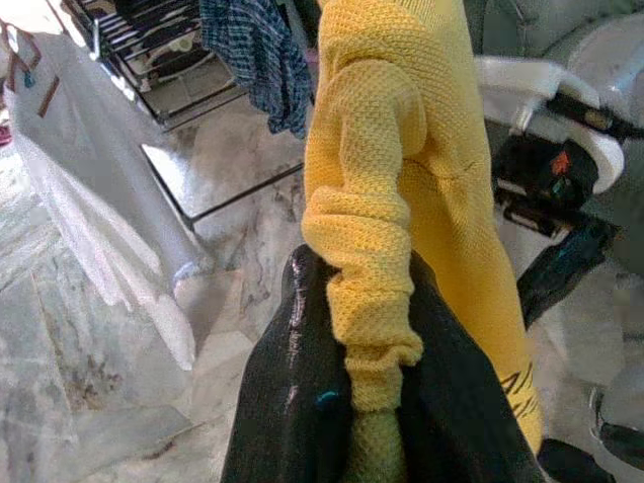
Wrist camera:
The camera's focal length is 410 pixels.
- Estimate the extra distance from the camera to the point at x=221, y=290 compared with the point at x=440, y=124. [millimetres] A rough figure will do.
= 1071
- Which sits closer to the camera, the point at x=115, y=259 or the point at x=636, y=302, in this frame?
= point at x=115, y=259
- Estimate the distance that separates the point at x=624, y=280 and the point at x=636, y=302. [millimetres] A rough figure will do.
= 56
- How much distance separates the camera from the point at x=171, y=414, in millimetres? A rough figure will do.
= 976
